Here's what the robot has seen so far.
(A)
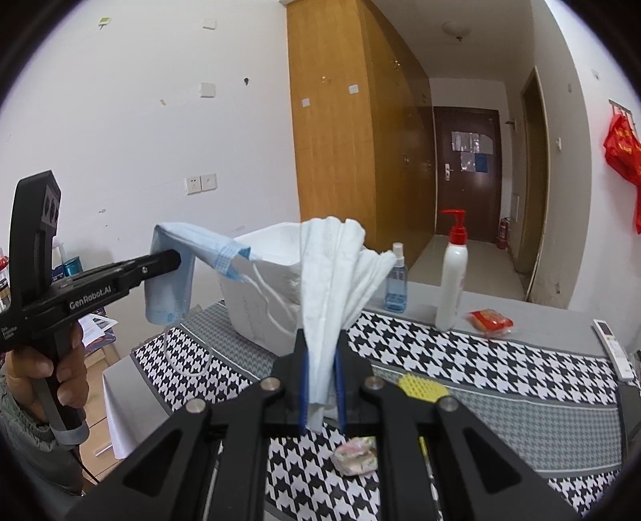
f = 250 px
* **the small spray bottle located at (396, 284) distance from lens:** 43.2 cm.
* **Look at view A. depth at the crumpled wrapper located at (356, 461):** 17.6 cm.
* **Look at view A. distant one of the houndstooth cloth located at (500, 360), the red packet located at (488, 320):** The red packet.
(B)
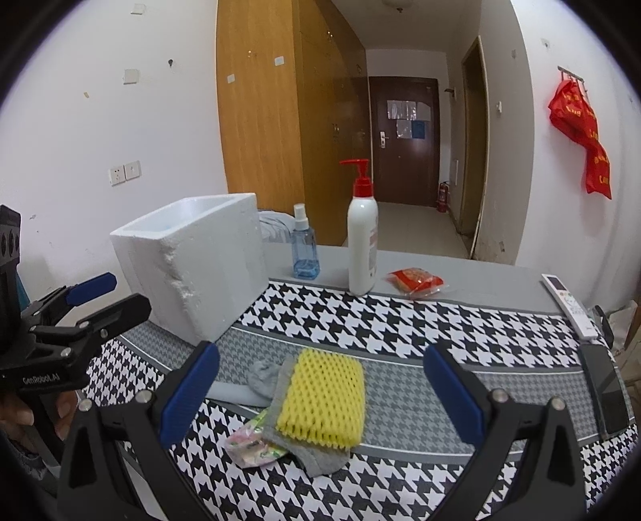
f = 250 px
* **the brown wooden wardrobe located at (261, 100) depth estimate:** 118.5 cm.
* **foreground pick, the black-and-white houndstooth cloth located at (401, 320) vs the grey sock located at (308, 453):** The grey sock.
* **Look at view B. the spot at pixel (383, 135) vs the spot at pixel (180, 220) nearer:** The spot at pixel (180, 220).
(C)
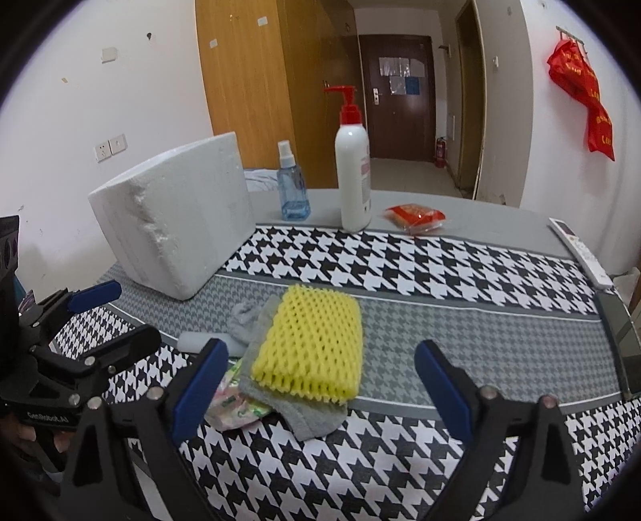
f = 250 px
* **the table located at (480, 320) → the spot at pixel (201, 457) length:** 26.8 cm.
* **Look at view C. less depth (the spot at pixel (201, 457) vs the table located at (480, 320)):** The spot at pixel (201, 457).
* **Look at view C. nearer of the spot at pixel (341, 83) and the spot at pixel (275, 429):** The spot at pixel (275, 429).
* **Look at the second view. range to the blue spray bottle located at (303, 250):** 40.8 cm.
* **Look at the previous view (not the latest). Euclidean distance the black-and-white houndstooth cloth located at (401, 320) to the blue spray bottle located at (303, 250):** 19.3 cm.
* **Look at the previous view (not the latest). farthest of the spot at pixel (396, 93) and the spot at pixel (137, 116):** The spot at pixel (396, 93).
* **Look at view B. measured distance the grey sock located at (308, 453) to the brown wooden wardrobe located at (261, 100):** 160.8 cm.
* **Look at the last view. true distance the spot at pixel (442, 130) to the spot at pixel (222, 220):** 373.6 cm.
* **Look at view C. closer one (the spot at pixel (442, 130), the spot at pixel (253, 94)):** The spot at pixel (253, 94).
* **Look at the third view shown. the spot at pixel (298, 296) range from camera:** 21.2 cm.
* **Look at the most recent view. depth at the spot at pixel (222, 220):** 29.8 cm.
